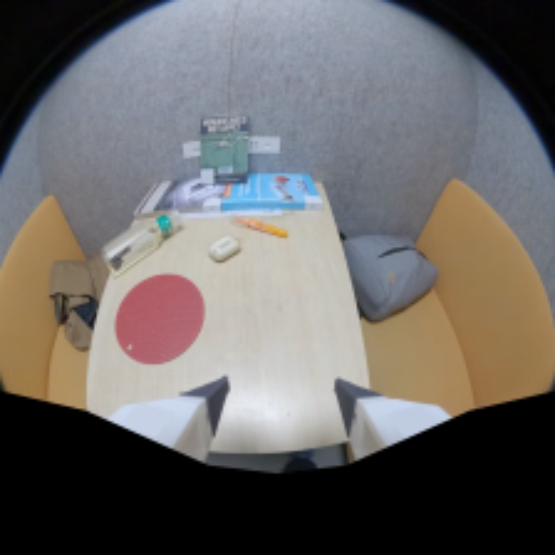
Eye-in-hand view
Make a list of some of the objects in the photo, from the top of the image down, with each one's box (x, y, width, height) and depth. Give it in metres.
- green book: [201, 116, 49, 67]; 0.494 m
- blue book: [213, 173, 109, 38]; 0.553 m
- clear bottle: [102, 213, 79, 65]; 0.374 m
- orange pen: [235, 218, 52, 20]; 0.462 m
- gray bag: [342, 235, 97, 87]; 0.589 m
- white earbud case: [208, 235, 32, 28]; 0.396 m
- red round placemat: [116, 275, 90, 89]; 0.311 m

